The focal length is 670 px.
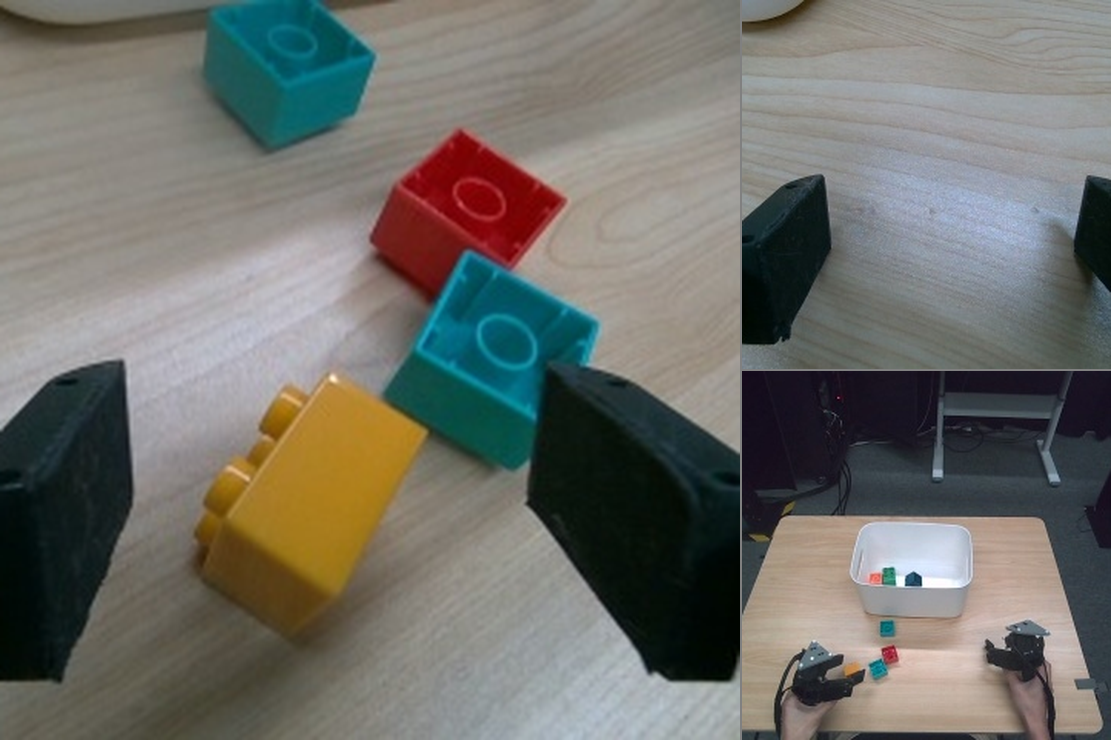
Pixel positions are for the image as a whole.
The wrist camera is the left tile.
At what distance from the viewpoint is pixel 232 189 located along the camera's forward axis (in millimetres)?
166

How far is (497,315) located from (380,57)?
0.118 m

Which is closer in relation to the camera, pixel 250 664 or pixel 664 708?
pixel 250 664

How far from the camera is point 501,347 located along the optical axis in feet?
0.474

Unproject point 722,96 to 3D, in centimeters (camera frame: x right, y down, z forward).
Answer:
(12.8, -10.1, 26.8)

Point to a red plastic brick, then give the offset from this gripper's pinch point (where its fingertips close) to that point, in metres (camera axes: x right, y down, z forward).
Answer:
(467,211), offset (0.028, -0.042, 0.043)

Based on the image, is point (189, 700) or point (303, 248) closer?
point (189, 700)

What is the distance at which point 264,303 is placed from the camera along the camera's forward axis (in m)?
0.150

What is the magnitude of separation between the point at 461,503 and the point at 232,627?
0.053 metres

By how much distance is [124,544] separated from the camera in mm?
113

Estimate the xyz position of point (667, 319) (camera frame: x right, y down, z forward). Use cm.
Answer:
(7.8, -1.4, 19.2)

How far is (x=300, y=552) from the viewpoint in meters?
0.093

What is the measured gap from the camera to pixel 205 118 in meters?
0.176

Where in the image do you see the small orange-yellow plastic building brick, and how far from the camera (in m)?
[309,501], 0.097 m

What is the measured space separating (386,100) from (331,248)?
6.6cm

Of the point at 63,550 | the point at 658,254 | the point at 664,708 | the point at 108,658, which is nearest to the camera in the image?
the point at 63,550

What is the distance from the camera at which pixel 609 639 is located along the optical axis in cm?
13.6

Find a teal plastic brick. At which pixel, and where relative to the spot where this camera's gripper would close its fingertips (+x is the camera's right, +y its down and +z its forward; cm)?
(491,355), offset (3.0, -0.9, 2.3)

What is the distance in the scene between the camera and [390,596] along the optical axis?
0.126 metres

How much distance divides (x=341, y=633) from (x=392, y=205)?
0.092m
